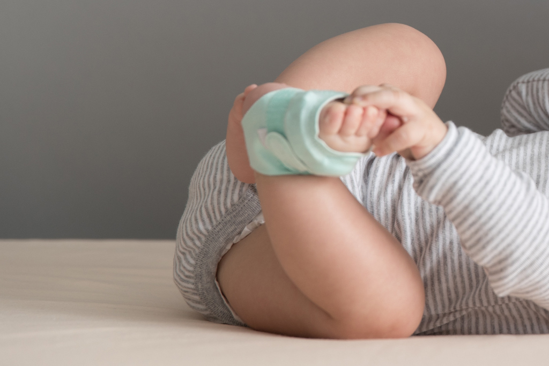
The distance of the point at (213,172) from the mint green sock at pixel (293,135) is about 281mm.
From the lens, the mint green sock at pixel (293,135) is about 568mm away.
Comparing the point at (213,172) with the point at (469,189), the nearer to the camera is the point at (469,189).
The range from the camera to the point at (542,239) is 620mm.
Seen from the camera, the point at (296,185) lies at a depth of 594mm.
